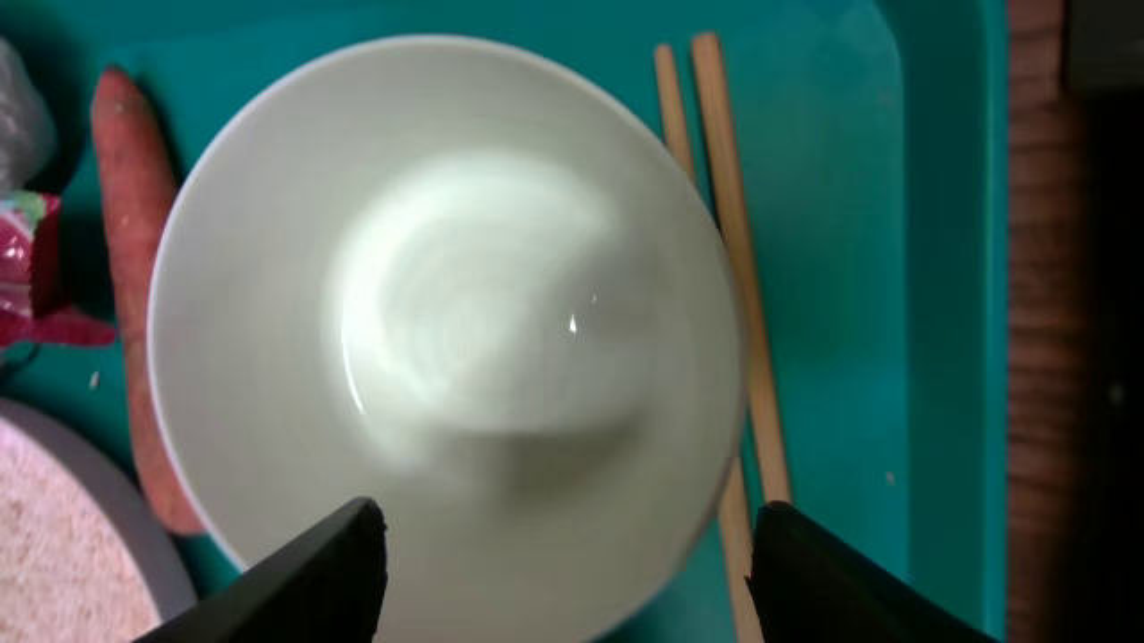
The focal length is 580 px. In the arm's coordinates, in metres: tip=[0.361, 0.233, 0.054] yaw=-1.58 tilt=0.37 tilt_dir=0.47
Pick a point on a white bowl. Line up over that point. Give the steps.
White bowl: at (447, 345)
Where the gripper would land: (602, 440)
Error right in the picture ≈ -0.041 m
Error up in the picture ≈ 0.022 m
Picture right, in the arm's axes = (cos(yaw), sin(yaw)) = (cos(-1.58), sin(-1.58)) = (-0.009, -1.000)
Picture up, in the arm's axes = (-sin(yaw), cos(yaw)) = (1.000, -0.009)
Move = error right × picture right + error up × picture up = -0.041 × (-0.009, -1.000) + 0.022 × (1.000, -0.009) = (0.022, 0.041) m
New position = tip + move = (0.361, 0.233) + (0.022, 0.041) = (0.383, 0.274) m
Distance to move = √(0.022² + 0.041²) = 0.047 m
Lined up to begin with (within 0.02 m)? 0.047 ≥ 0.02, so no
